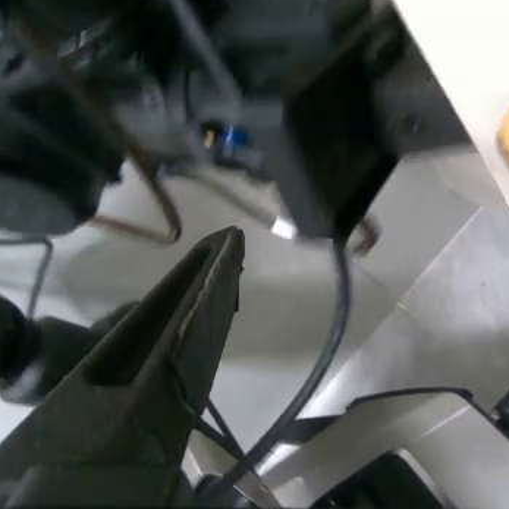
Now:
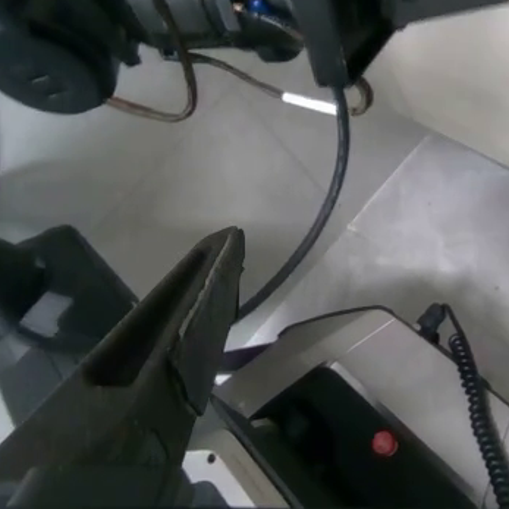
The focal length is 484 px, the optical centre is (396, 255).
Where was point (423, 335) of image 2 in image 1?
[501, 426]
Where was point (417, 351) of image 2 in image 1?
[495, 446]
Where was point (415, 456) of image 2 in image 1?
out of view
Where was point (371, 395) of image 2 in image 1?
[440, 491]
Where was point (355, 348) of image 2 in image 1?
[427, 435]
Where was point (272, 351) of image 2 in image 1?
[339, 425]
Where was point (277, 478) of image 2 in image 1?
out of view
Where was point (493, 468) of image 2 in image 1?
out of view
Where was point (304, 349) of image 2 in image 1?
[373, 431]
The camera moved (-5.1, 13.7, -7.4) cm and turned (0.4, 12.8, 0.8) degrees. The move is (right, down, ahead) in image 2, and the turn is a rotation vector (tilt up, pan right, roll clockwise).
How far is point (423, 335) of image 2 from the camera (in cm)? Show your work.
In image 1: (501, 426)
Lens distortion: small
Without the rotation = (501, 426) rotated by (-0.4, -12.8, -0.8) degrees = (394, 425)
Disparity in y = 425 - 335 = 90 px
Pixels from centre = 425 - 255 = 170 px
Depth = (focal length · move down - pixels from centre · move ahead) / disparity = (484 · 13.7 - 170 · (-7.4)) / 90 = (6630.8 - (-1258)) / 90 = 7888.8 / 90 = 87.7 cm
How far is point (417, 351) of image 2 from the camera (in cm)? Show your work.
In image 1: (495, 446)
Lens distortion: small
Without the rotation = (495, 446) rotated by (-0.4, -12.8, -0.8) degrees = (388, 445)
Disparity in y = 445 - 351 = 94 px
Pixels from centre = 445 - 255 = 190 px
Depth = (focal length · move down - pixels from centre · move ahead) / disparity = (484 · 13.7 - 190 · (-7.4)) / 94 = (6630.8 - (-1406)) / 94 = 8036.8 / 94 = 85.5 cm
